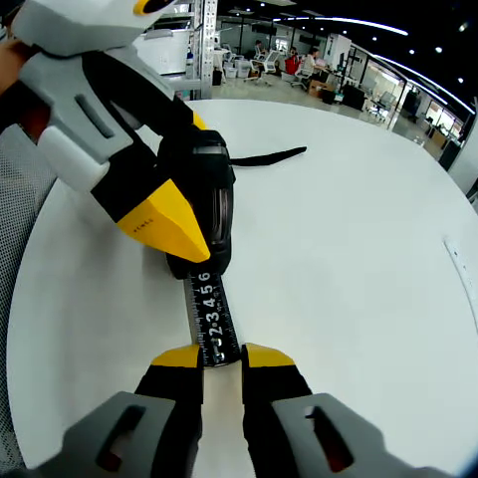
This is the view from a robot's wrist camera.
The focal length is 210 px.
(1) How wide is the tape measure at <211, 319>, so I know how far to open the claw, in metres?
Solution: roughly 0.025m
